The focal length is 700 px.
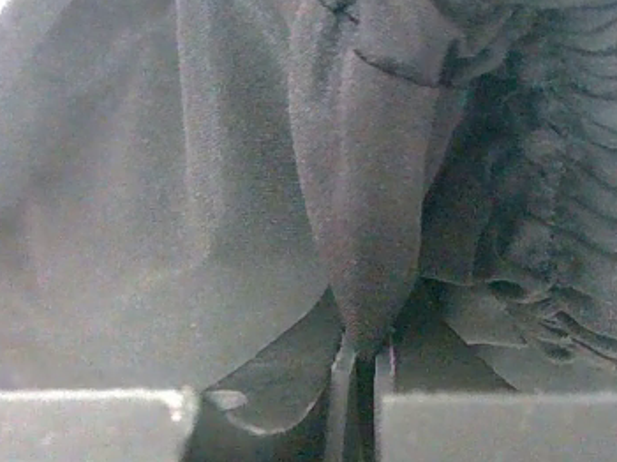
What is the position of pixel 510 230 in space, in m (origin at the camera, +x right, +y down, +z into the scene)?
(0.034, 0.000, 0.114)

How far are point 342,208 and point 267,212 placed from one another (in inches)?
1.41

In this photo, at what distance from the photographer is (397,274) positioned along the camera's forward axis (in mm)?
103

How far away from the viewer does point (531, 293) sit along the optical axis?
0.11 m

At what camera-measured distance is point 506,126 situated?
10.9 cm

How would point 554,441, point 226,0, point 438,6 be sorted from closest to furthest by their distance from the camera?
point 554,441
point 438,6
point 226,0

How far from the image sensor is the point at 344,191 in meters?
0.10

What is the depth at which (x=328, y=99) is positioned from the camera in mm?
98

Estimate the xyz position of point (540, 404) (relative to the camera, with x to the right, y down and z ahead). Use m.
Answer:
(0.011, 0.008, 0.031)

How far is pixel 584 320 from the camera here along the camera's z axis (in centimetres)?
11.1

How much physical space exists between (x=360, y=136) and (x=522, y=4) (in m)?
0.03

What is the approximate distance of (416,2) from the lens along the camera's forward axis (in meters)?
0.09

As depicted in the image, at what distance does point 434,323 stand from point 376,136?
0.092ft

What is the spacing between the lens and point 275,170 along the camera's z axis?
0.13 meters

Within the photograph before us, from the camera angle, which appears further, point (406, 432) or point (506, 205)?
point (506, 205)

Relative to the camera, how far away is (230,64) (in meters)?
0.12

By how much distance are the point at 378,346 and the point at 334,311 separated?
0.052ft

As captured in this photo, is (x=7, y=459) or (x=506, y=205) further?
(x=506, y=205)

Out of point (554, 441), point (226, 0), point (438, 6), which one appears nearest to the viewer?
point (554, 441)

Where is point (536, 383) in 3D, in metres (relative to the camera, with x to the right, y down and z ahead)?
(0.044, 0.029, 0.129)

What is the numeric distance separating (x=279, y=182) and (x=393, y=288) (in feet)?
0.12

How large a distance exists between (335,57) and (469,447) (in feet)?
0.24

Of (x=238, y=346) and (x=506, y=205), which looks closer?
(x=506, y=205)
